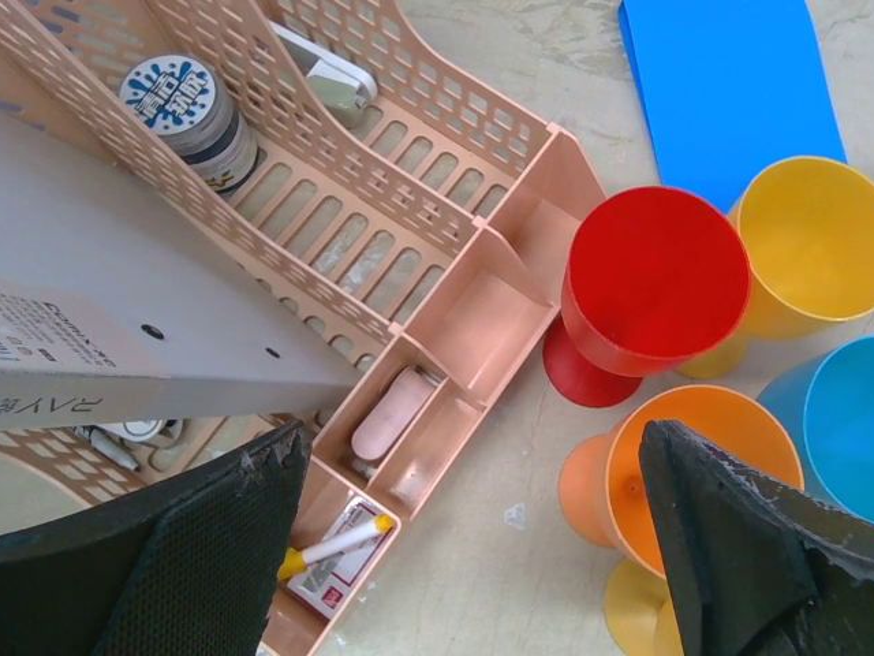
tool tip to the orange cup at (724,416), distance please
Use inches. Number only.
6
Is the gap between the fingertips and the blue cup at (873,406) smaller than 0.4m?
yep
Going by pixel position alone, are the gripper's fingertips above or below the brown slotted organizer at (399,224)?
below
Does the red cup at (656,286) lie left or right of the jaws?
right
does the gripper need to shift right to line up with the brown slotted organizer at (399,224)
nope
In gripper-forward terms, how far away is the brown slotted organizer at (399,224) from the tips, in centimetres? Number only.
27
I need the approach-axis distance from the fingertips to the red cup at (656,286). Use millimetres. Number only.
154
